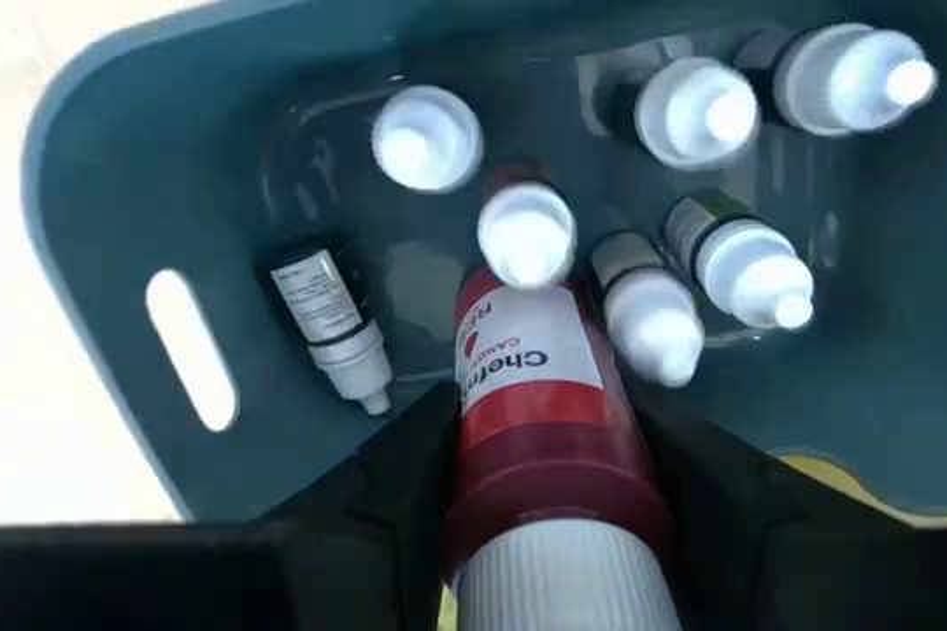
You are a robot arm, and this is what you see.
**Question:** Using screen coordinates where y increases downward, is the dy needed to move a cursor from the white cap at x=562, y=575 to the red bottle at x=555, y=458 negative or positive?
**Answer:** negative

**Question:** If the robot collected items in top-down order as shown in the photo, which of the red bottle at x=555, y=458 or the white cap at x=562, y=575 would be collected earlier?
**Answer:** the red bottle

